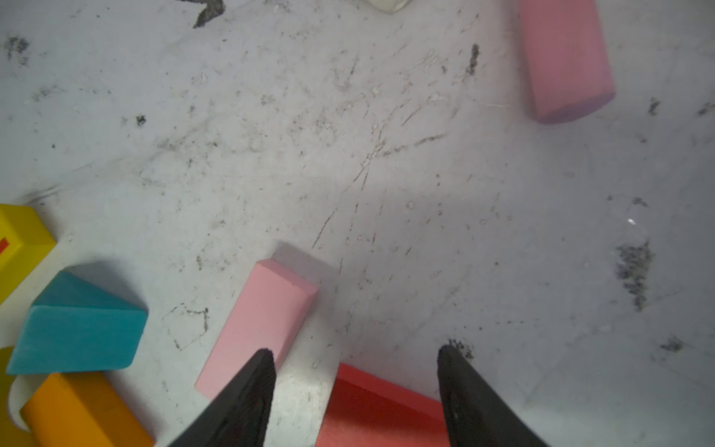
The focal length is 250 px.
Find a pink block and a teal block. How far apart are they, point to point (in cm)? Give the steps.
Pink block: pixel (276, 295), depth ≈ 11.3 cm
Teal block: pixel (83, 328), depth ≈ 11.8 cm
Offset in the image plane ≈ 9.4 cm
Depth offset = 11.8 - 11.3 = 0.5 cm
Straight-line distance = √(offset in the image plane² + depth offset²) = √(9.4² + 0.5²) = 9.4 cm
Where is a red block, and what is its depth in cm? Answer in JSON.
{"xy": [375, 413], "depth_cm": 10.5}
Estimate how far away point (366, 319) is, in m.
0.122
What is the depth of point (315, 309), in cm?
12.4
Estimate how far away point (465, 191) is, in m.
0.122
